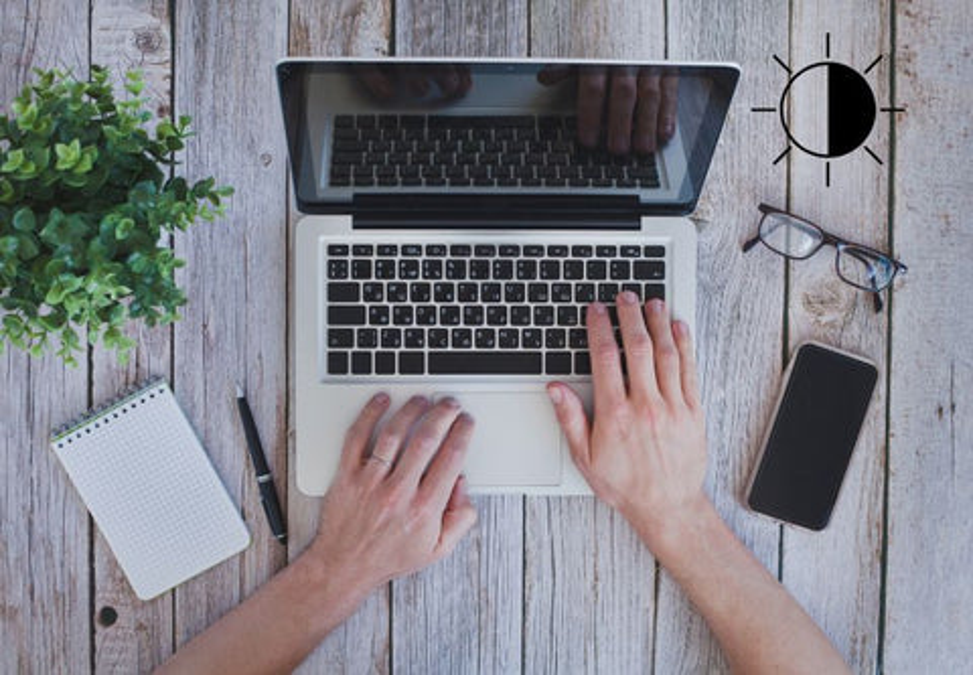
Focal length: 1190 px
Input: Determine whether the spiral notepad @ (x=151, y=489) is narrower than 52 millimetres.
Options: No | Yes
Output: No
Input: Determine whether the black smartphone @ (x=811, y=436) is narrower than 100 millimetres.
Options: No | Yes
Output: Yes
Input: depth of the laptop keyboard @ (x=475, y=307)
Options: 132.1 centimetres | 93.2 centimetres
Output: 93.2 centimetres
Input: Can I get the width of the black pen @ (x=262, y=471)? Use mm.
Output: 9 millimetres
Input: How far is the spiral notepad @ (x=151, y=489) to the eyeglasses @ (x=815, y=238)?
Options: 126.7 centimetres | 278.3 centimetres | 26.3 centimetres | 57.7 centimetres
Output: 57.7 centimetres
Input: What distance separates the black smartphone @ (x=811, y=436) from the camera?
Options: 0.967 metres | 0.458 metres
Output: 0.967 metres
